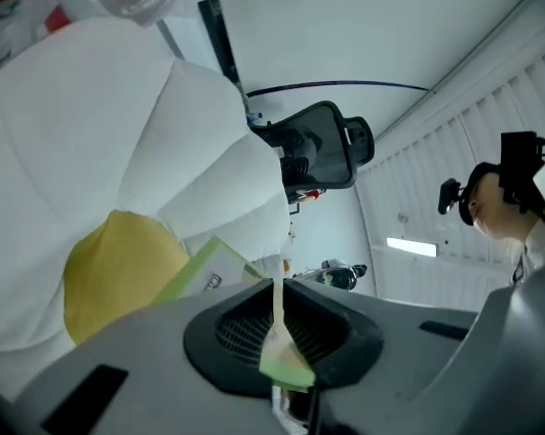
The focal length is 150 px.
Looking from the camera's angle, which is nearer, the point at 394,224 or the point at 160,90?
the point at 160,90

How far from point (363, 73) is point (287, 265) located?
313.9 centimetres

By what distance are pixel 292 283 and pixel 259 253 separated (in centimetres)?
39.8

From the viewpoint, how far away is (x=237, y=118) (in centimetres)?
28.5

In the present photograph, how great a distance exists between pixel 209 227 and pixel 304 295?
36.7 cm

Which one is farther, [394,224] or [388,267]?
[388,267]

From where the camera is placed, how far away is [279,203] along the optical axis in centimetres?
49.7

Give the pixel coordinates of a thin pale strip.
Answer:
[278, 335]

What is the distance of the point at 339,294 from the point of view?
8.2 cm

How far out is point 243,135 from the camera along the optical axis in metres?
0.335

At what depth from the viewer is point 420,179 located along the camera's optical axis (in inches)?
68.86

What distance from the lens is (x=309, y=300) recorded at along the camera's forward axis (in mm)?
82

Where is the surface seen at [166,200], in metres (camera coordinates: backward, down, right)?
(-0.301, -0.034, -0.231)

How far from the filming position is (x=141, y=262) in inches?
9.39

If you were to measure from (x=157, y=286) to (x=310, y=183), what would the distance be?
2.401 feet

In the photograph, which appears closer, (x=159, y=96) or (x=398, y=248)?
(x=159, y=96)

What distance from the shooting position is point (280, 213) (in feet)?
1.651

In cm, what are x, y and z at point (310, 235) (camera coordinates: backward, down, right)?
(-330.2, 39.7, 82.1)
